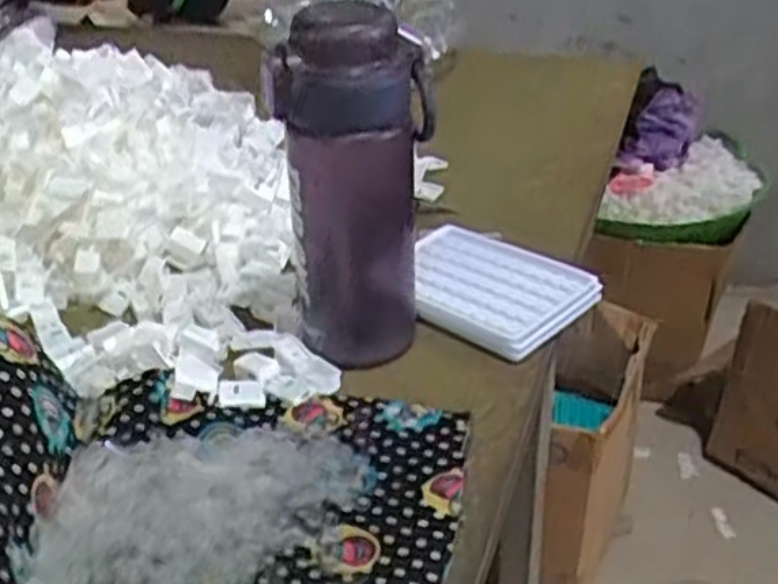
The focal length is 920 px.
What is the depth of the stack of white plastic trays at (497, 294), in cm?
62.5
